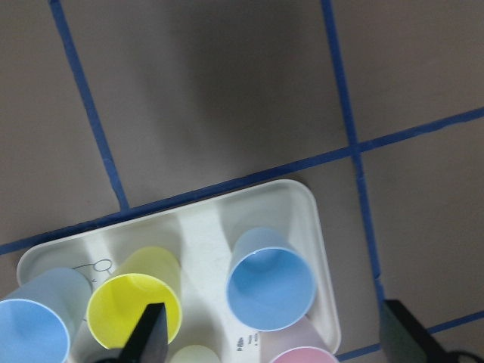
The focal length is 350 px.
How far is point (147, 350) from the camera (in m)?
0.117
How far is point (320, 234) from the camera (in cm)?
37.0
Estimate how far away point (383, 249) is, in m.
0.394
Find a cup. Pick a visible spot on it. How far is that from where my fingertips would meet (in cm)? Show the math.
Where the fingertips would meet: at (271, 308), depth ≈ 16.0 cm
Cup: at (148, 286), depth ≈ 35.2 cm
Ahead = object depth - fingertip depth = 35.2 - 16.0 = 19.2 cm
Right of the fingertips ≈ -10.8 cm
Down from the fingertips ≈ 4.7 cm
Straight-line distance = √(ahead² + right² + down²) = √(19.2² + (-10.8)² + 4.7²) = 22.5 cm
